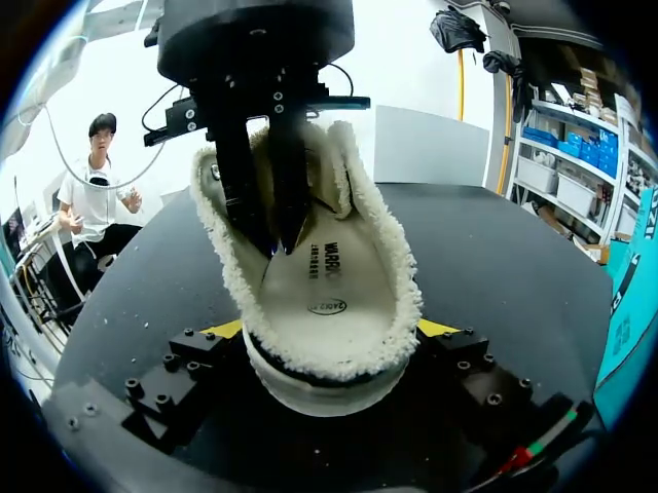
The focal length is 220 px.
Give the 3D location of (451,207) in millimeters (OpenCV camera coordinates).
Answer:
(173, -54, 276)

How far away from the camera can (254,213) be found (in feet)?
0.403

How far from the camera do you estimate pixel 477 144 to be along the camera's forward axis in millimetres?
354

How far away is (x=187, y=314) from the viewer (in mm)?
113

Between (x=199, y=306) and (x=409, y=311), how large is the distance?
12.8 centimetres

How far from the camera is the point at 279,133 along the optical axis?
4.06 inches

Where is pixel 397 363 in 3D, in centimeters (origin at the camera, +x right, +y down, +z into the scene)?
(2.1, 3.9, 6.1)

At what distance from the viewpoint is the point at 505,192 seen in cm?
160.1

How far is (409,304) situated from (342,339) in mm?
29

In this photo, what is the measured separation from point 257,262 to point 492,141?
233.0 cm

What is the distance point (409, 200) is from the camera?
295 mm

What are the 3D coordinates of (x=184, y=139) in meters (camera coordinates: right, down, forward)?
(-1.029, -0.735, 1.100)

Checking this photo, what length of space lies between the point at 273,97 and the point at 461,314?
0.553ft

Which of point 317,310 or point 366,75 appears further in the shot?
point 366,75

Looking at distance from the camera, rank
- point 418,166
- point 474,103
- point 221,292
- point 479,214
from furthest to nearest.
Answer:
point 474,103 → point 418,166 → point 479,214 → point 221,292

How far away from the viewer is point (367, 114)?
0.342 meters

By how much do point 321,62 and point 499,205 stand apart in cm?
38.4

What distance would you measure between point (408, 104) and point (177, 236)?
166.6 cm

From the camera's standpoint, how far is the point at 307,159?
0.135 m

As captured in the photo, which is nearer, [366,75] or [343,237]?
[343,237]

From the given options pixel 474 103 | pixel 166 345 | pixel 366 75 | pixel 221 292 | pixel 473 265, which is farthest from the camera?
pixel 474 103

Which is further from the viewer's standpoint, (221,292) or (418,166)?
(418,166)

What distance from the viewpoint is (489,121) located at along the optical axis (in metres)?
1.402
